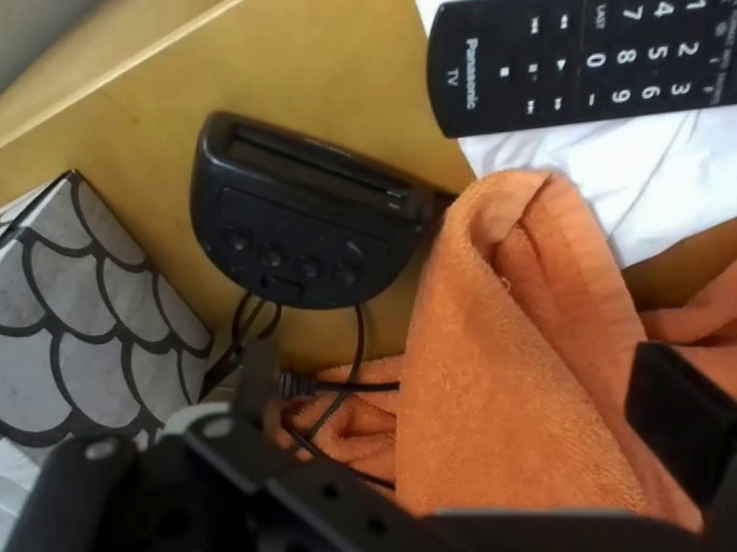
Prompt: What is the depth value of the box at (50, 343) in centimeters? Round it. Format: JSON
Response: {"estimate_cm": 23}

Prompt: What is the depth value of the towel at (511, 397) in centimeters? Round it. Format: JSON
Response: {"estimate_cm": 27}

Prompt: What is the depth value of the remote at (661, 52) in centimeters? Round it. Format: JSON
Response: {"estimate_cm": 24}

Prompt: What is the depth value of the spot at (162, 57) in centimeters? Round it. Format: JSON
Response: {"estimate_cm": 26}

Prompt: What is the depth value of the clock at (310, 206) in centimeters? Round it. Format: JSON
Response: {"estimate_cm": 25}

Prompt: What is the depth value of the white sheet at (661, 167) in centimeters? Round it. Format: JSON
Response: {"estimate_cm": 27}

